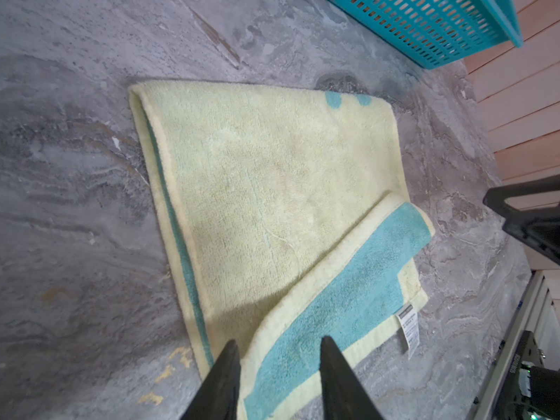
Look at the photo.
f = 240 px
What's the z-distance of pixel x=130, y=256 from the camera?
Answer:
0.131 m.
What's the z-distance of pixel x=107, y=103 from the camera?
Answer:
0.139 m.
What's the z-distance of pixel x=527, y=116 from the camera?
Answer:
0.515 m.
